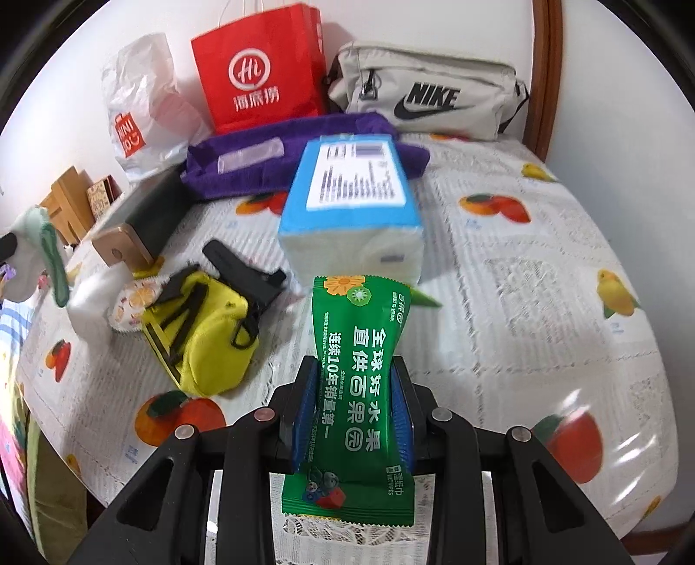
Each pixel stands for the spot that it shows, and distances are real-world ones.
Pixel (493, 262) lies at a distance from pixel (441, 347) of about 3.7 inches.
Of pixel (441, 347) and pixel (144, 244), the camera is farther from pixel (144, 244).
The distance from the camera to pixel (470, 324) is 6.5 inches.
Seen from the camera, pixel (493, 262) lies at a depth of 7.8 inches.
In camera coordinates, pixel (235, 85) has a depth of 13.7 inches.
